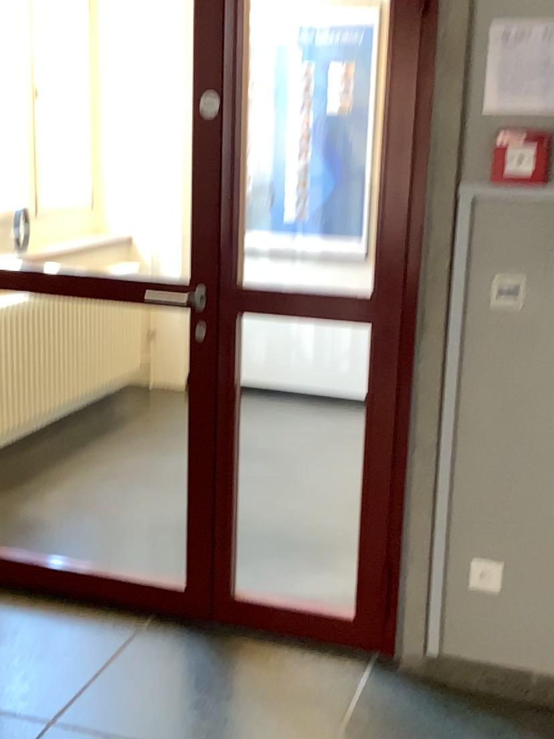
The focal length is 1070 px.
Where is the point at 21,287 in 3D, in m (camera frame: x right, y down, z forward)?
(-0.79, -0.25, 3.27)

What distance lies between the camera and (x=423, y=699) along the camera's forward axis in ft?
9.80

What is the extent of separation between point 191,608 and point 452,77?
177 centimetres

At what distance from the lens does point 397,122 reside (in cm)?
287

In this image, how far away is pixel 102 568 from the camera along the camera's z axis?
358 cm

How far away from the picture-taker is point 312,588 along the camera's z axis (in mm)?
3611

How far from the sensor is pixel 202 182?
3073 mm

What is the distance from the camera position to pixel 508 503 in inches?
117

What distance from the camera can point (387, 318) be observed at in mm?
2955

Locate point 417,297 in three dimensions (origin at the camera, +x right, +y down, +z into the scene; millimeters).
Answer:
(381, -194, 2898)

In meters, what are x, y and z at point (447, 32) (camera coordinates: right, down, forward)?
(0.44, -0.87, 2.76)

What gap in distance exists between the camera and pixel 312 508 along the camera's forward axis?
4.24 meters

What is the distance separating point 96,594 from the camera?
3.47 meters
